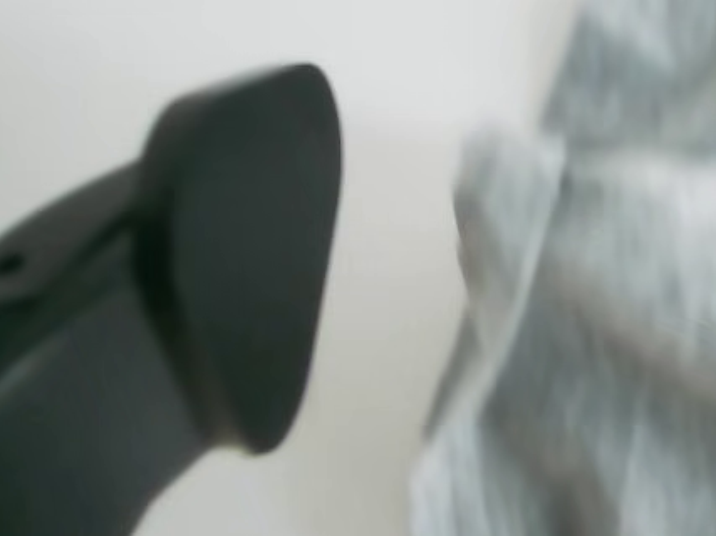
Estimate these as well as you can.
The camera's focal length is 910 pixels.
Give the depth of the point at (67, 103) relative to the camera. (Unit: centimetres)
30.1 cm
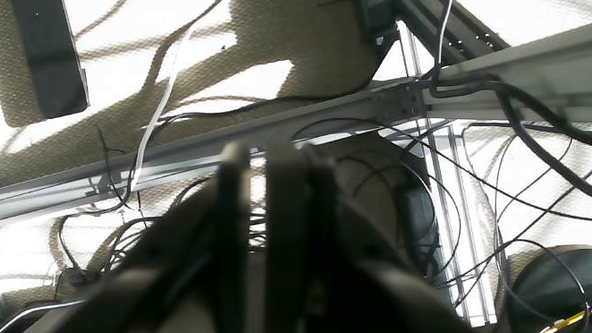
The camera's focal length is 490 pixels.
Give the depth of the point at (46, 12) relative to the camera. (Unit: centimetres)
80.3 cm
